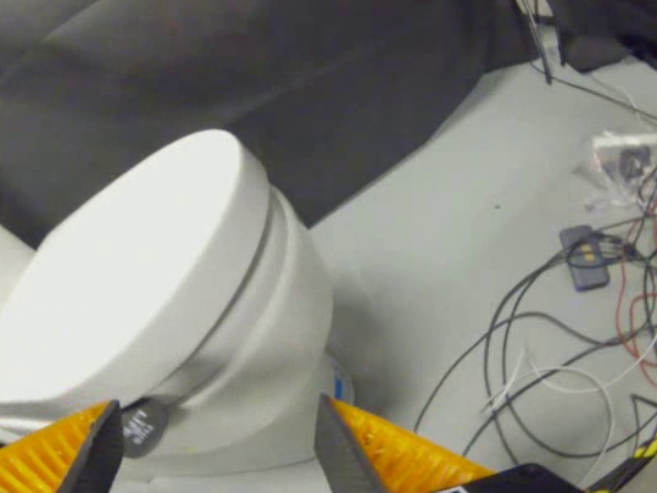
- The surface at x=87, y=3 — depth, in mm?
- 467 mm
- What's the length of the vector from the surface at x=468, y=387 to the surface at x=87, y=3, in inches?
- 36.7 in
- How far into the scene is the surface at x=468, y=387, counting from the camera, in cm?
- 53.0 cm
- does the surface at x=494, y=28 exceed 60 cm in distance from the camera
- yes
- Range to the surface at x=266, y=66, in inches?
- 26.3 in
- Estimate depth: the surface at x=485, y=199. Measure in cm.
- 78.3 cm
